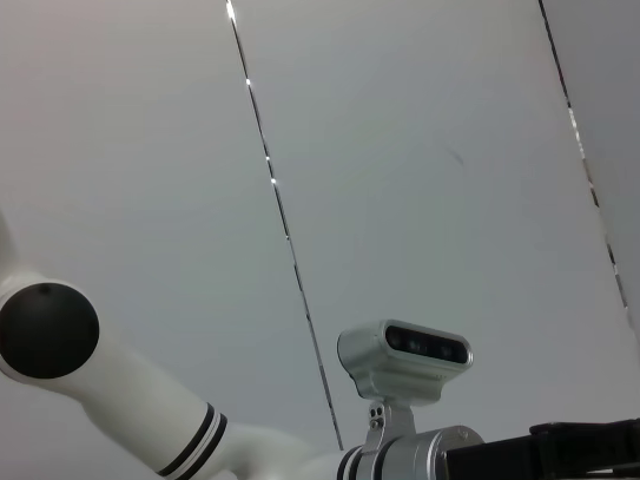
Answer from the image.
The surface at [302, 100] — depth? Use centimetres. Leave out the unit. Answer: 86.0
Give the 3D distance separating the surface at [126, 160] and the surface at [64, 441]. Use centimetres. Leave out the unit. Answer: 31.6
What's the 3D distance the surface at [343, 385] to the surface at [265, 19]? Use centimetres. Leave out the unit. Answer: 44.3
From this vantage point, how far off is the surface at [176, 241]? Use centimetres. Leave out the unit. Answer: 81.8
Taking 200 centimetres as the threshold, is the surface at [187, 265] beyond it from the camera? Reply YES or NO. Answer: NO
Checking: how far is the surface at [187, 265] from the surface at [302, 100]? Use centimetres. Leave out the unit. Answer: 23.9
Let me know the depth of the surface at [343, 385]. Use centimetres. Leave out the unit. Answer: 83.4
